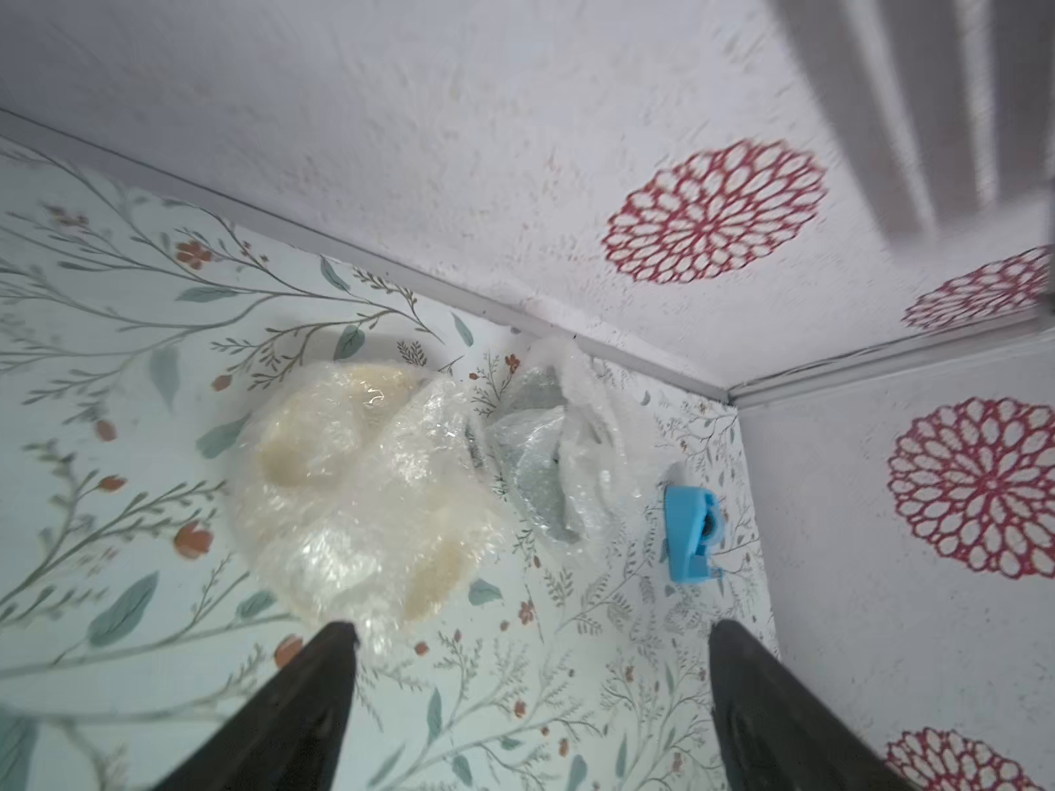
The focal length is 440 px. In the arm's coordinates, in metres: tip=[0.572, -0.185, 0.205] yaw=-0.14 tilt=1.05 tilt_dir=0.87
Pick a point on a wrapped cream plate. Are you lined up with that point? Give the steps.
Wrapped cream plate: at (323, 445)
Going straight down, the gripper lands at: (290, 598)
Gap right in the image ≈ 0.002 m
Gap up in the image ≈ 0.077 m
Image right, in the arm's axes = (cos(yaw), sin(yaw)) = (cos(-0.14), sin(-0.14)) = (0.990, -0.140)
Image up, in the arm's axes = (-sin(yaw), cos(yaw)) = (0.140, 0.990)
Move = gap right × image right + gap up × image up = 0.002 × (0.990, -0.140) + 0.077 × (0.140, 0.990) = (0.013, 0.076) m
Goal = tip + move = (0.572, -0.185) + (0.013, 0.076) = (0.585, -0.109) m
Length of the move = √(0.013² + 0.076²) = 0.077 m
Lined up (within 0.02 m)? 0.077 ≥ 0.02, so no
